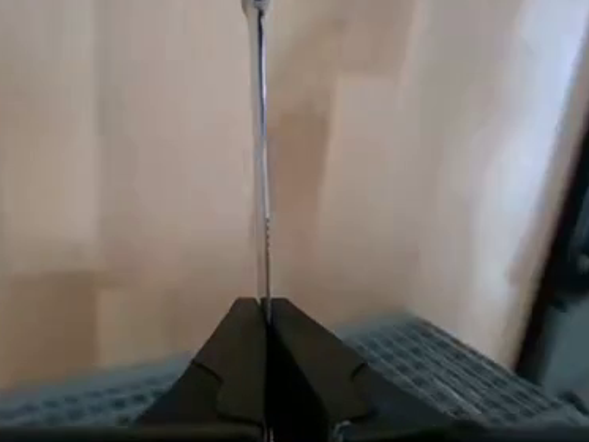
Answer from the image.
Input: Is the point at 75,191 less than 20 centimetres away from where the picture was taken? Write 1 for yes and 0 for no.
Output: 0
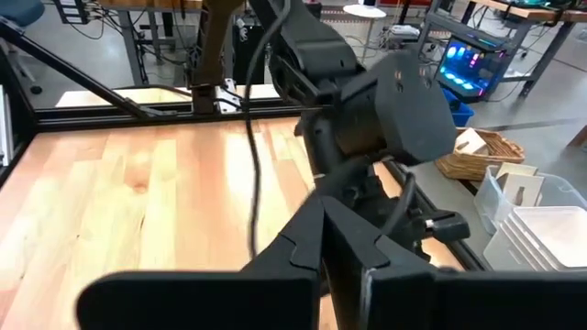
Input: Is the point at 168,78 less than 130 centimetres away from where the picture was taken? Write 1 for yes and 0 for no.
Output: 0
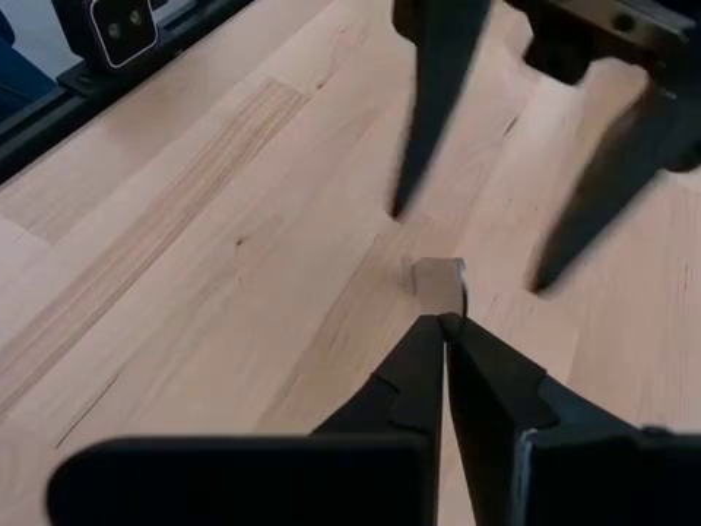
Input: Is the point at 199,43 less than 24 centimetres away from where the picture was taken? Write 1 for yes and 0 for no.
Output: 0
